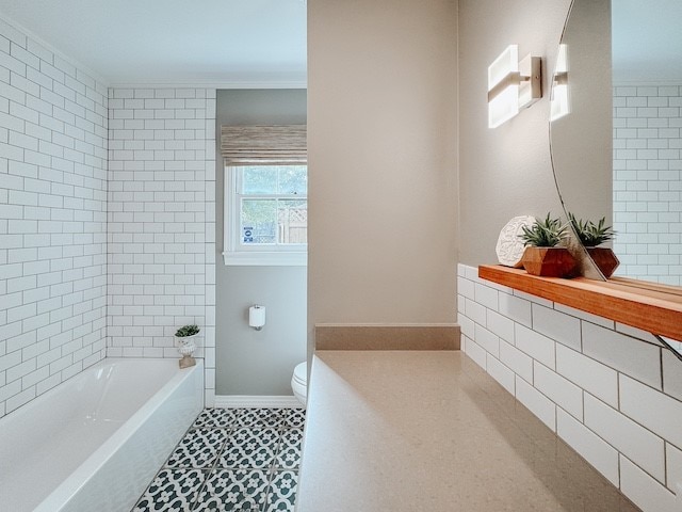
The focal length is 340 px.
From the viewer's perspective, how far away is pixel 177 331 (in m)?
2.76

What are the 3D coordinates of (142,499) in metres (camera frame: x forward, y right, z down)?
(1.82, -1.07, 1.31)

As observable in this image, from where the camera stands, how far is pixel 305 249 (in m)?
2.82

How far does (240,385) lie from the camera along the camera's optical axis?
9.37 ft

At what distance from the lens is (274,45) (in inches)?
91.4

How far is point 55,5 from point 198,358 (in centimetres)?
248

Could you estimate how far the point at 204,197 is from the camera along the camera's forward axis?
282 cm

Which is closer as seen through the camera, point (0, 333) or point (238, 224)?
point (0, 333)

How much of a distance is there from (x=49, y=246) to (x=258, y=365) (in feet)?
5.58

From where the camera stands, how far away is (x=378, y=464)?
68cm

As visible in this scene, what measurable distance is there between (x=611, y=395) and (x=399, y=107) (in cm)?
120

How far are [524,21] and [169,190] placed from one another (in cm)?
269

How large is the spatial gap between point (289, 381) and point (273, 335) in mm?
407

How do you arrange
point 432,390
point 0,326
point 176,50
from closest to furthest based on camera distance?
point 432,390
point 0,326
point 176,50

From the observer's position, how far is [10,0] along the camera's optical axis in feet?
6.14

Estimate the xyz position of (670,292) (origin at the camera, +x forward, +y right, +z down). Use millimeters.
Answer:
(490, 476, 53)

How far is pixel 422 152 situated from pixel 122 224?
260cm

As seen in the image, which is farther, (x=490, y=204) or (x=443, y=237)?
(x=443, y=237)

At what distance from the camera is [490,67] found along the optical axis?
3.52 feet

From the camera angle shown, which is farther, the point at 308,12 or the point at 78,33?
the point at 78,33

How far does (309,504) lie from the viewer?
57 cm

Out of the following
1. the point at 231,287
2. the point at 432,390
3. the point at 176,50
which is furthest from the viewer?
the point at 231,287

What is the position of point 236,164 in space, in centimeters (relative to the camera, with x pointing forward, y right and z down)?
(280, -87, -75)
